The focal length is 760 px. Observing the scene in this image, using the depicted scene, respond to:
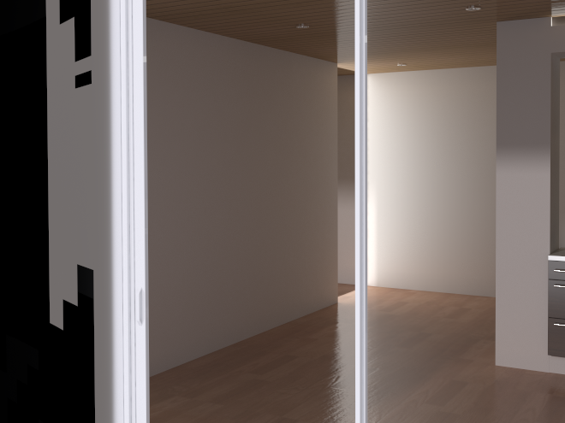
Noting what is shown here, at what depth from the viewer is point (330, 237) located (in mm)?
8456

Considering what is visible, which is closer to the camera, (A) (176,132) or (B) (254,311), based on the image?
(A) (176,132)

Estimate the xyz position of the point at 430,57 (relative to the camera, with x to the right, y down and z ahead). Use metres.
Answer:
(1.57, -1.64, 8.08)

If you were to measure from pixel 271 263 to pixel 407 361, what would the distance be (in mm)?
1717

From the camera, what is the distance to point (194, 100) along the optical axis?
612 centimetres

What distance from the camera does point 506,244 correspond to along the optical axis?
6.03 meters

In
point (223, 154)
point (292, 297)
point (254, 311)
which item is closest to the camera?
point (223, 154)

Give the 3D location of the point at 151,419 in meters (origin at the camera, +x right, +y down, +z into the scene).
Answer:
(-0.83, 1.31, 4.83)

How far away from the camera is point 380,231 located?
968cm

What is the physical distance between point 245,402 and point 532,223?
259cm

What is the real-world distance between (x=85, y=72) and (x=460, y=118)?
21.0 feet

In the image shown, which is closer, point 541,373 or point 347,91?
point 541,373

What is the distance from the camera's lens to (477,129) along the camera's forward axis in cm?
901

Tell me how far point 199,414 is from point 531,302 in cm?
273

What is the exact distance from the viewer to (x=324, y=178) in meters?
8.29

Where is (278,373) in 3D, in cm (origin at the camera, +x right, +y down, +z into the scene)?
(-3, 124, 588)

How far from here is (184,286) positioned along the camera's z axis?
608 cm

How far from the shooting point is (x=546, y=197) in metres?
5.87

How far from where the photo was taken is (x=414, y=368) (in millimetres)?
6027

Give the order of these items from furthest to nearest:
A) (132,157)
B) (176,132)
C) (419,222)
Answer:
(419,222) > (176,132) > (132,157)

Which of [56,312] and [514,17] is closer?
[56,312]

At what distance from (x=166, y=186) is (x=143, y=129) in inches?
97.3

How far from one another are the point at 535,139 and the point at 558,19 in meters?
0.92
